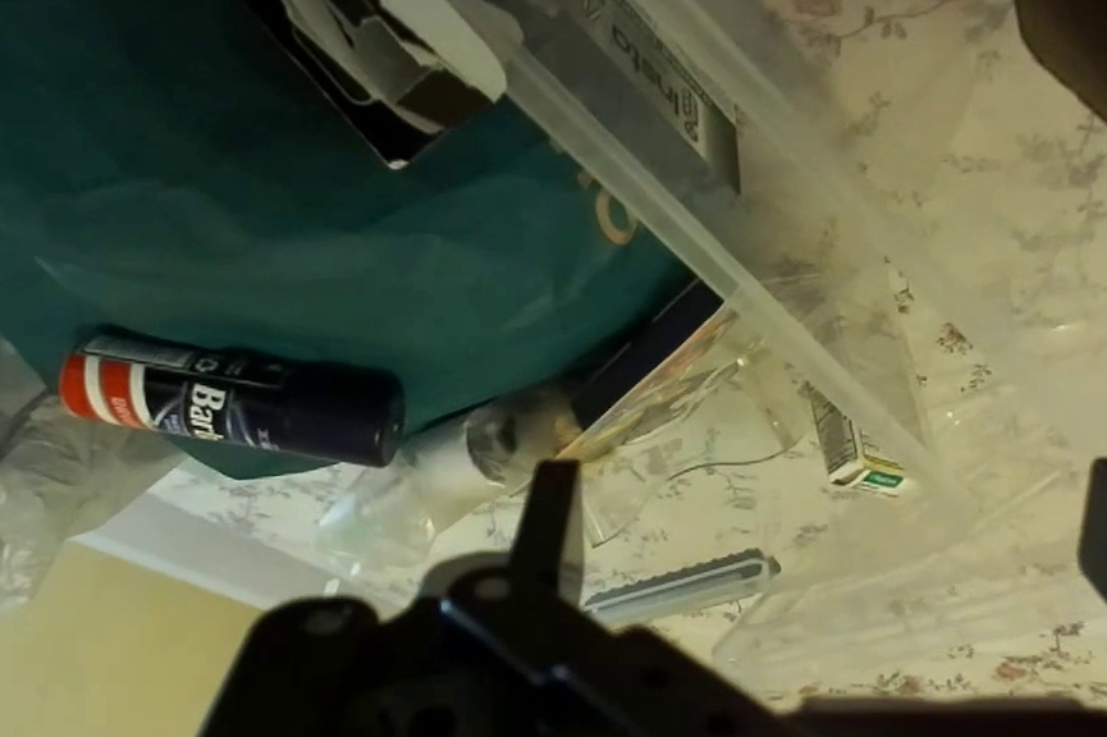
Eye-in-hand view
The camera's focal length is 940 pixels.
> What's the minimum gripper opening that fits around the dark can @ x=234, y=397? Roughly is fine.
approx. 4 cm
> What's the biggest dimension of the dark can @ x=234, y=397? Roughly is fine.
approx. 13 cm
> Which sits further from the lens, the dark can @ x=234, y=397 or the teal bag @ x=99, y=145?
the dark can
